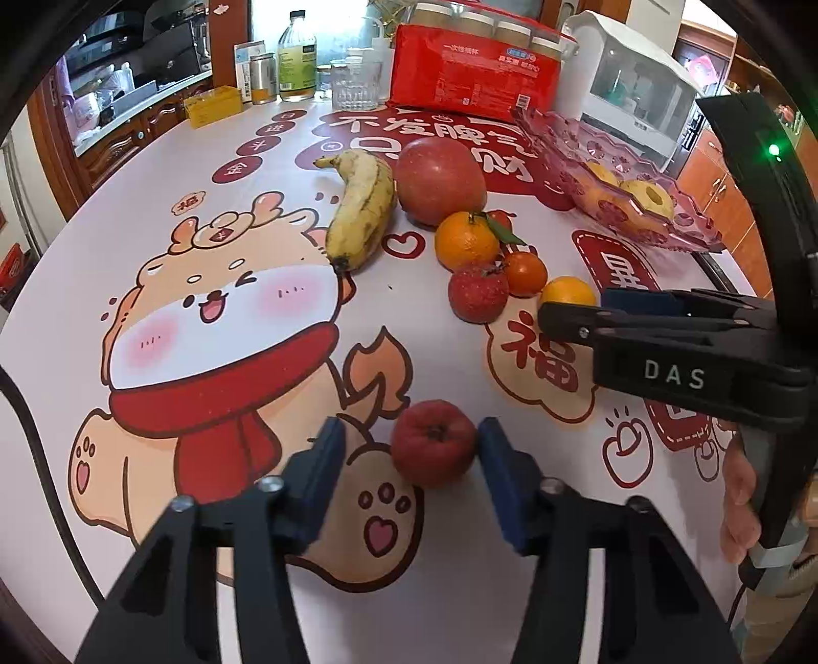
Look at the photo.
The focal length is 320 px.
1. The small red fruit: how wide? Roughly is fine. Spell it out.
three centimetres
